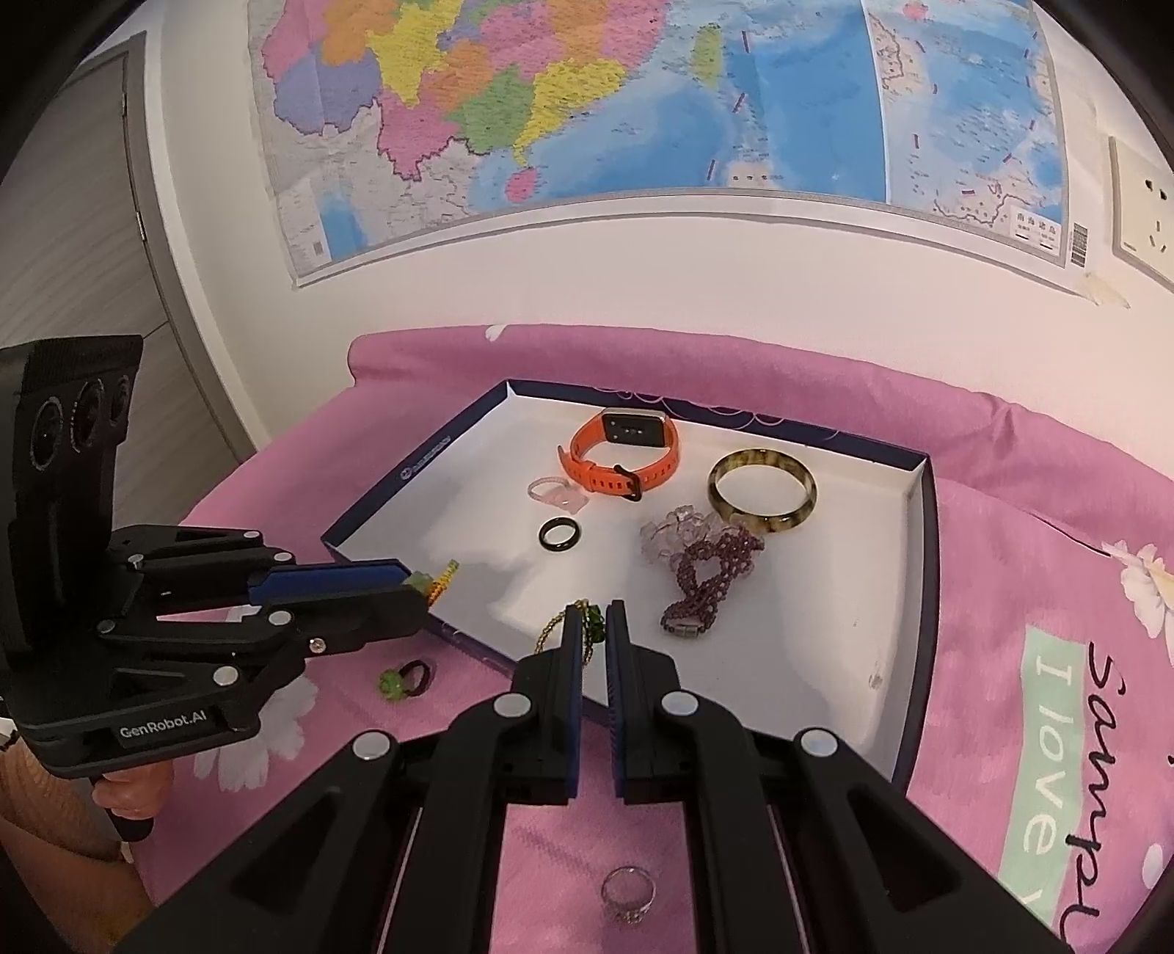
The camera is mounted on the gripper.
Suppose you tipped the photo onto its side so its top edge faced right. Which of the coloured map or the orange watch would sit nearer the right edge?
the coloured map

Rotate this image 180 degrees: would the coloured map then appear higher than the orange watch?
no

